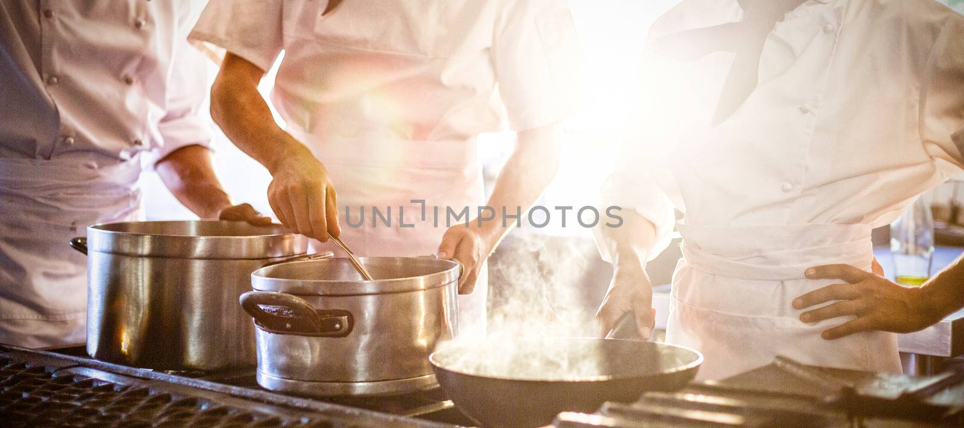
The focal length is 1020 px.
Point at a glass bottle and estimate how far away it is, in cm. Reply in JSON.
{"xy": [913, 244], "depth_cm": 230.3}
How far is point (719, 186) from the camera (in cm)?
153.6
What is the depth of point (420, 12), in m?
1.572
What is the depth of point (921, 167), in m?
1.429
